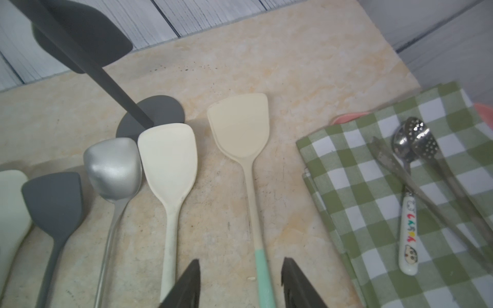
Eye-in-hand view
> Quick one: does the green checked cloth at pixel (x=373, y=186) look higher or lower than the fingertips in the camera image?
higher
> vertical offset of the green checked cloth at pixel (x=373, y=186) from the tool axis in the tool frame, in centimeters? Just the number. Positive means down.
3.1
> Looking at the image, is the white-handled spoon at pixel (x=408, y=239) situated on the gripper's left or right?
right
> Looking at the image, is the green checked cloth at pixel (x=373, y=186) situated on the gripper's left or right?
right
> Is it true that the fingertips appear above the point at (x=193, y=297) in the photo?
yes
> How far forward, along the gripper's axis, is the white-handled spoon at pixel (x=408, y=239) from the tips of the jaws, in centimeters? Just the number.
7.3
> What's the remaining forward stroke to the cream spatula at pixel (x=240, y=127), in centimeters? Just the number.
20.9
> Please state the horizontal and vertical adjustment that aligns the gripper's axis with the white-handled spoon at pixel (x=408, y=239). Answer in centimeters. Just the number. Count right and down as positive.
[18.0, 6.6]
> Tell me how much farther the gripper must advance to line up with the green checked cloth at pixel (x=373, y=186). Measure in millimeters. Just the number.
119
